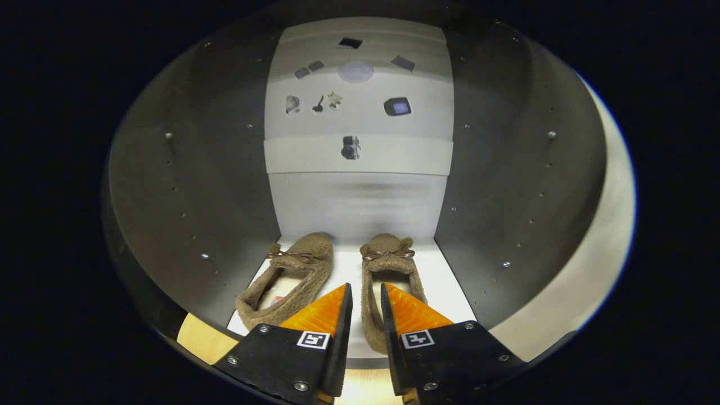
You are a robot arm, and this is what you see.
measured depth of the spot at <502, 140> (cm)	15
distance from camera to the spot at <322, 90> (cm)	25
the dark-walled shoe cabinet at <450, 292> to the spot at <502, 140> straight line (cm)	25
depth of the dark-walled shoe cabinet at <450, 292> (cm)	24
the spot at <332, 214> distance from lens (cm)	35
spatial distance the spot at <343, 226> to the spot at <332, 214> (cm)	4
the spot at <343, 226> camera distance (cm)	37
